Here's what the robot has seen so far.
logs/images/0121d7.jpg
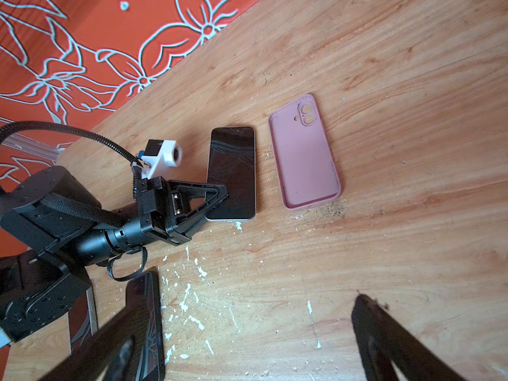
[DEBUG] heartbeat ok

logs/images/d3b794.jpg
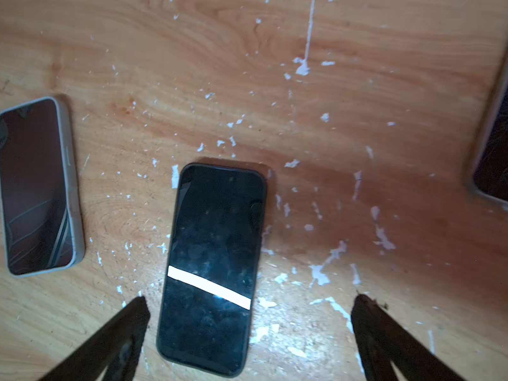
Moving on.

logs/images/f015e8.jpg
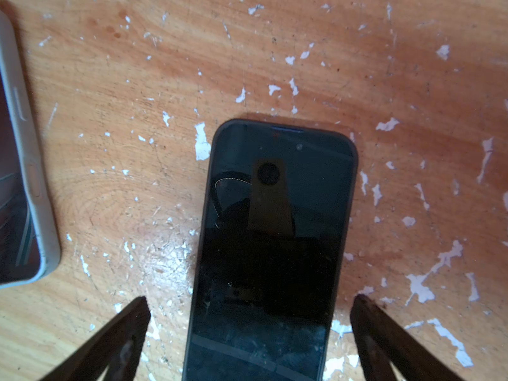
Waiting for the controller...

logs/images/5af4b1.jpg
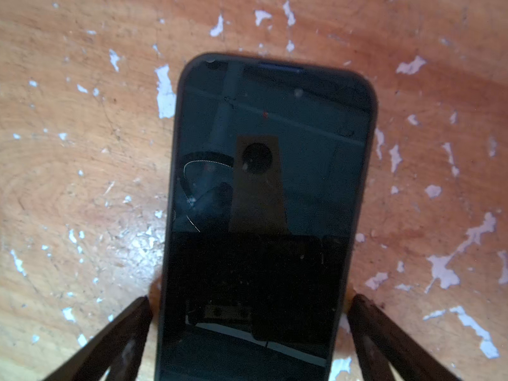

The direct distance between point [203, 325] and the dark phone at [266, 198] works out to 5.9cm.
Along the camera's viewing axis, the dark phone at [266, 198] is 8.9cm out.
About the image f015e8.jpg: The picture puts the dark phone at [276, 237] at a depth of 11.1cm.
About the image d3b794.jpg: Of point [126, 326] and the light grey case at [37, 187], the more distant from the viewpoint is the light grey case at [37, 187].
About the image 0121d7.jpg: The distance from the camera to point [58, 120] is 67.0cm.
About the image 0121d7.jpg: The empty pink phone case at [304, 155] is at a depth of 28.9cm.
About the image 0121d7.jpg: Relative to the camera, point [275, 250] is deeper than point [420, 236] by 6.7cm.
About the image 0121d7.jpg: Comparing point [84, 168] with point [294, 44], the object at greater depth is point [84, 168].
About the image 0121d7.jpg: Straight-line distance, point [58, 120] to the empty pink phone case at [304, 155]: 81.2cm.
